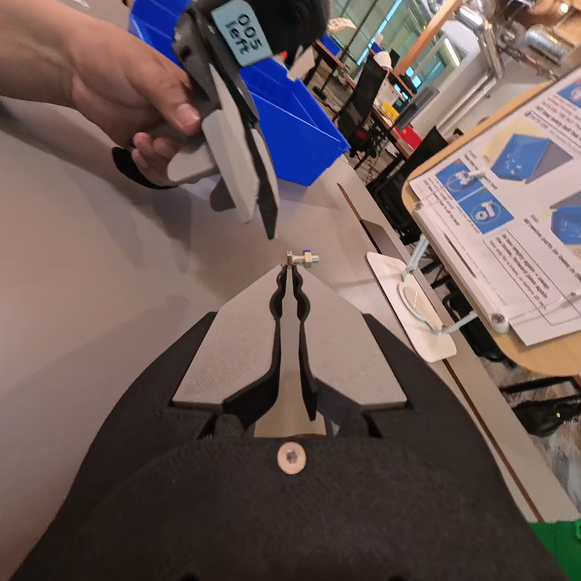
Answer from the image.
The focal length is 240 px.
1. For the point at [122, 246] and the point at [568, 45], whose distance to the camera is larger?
The point at [568, 45]
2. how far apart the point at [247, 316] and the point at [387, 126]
9.7ft
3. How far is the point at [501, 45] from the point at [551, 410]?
22.5ft
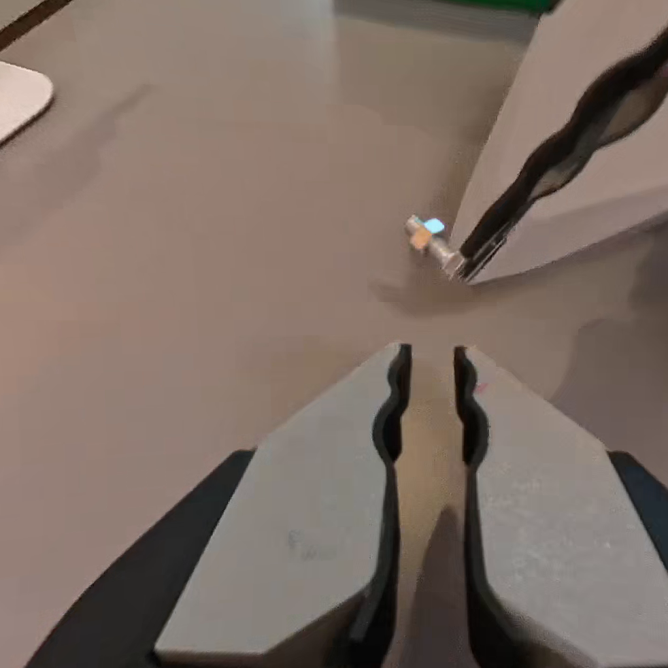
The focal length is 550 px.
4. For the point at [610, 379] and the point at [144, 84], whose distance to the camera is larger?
The point at [144, 84]
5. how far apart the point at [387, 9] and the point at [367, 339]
0.9ft
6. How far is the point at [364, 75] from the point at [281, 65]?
0.2ft
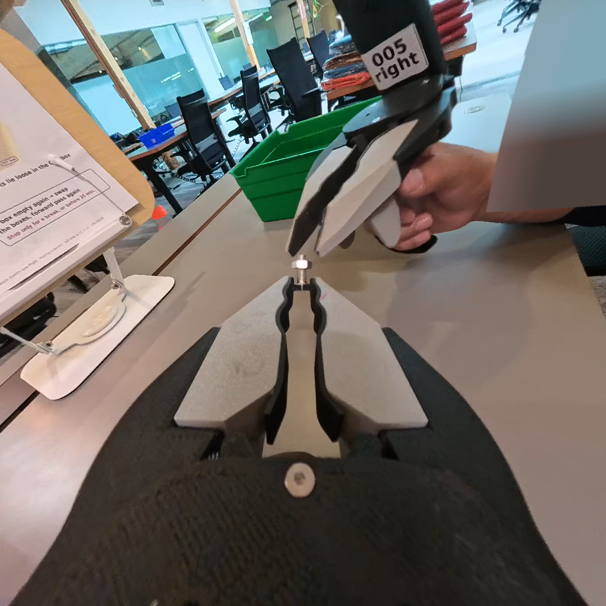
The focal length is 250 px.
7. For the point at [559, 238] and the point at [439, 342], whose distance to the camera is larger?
The point at [559, 238]
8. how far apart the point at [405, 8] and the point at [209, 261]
1.3ft
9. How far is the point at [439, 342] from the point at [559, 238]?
0.6ft
